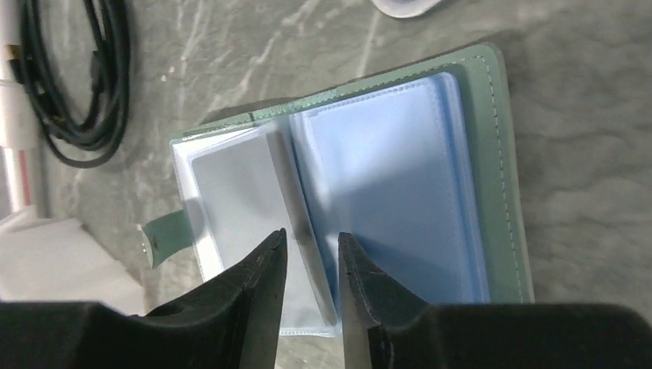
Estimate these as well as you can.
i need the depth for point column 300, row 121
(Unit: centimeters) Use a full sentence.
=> Relative to the camera, point column 300, row 121 sits at a depth of 14.6 centimeters.
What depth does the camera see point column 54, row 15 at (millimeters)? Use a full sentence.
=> Along the camera's viewing axis, point column 54, row 15 is 297 millimeters out.
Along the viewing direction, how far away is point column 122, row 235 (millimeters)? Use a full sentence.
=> The distance between the lens and point column 122, row 235 is 307 millimeters.
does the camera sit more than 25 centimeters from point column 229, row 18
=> Nope
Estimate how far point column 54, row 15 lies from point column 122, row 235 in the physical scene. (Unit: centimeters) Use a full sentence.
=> The straight-line distance between point column 122, row 235 and point column 54, row 15 is 18.0 centimeters.
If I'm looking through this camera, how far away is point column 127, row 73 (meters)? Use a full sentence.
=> Point column 127, row 73 sits 0.232 meters from the camera.
